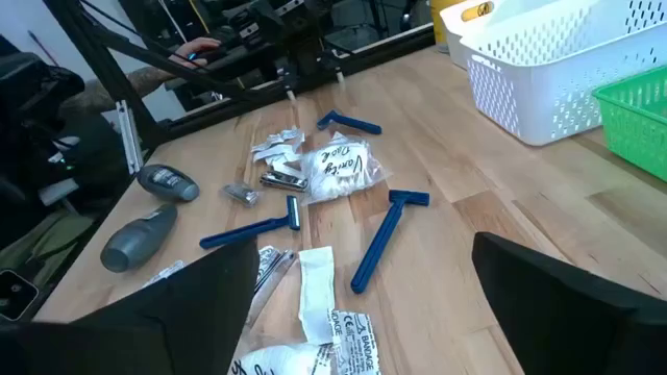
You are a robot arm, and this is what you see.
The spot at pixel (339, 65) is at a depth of 69.2cm.
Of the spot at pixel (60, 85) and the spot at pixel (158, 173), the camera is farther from the spot at pixel (60, 85).
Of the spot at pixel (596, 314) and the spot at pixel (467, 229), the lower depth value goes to the spot at pixel (596, 314).
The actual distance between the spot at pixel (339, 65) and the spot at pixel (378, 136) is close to 31.3cm.
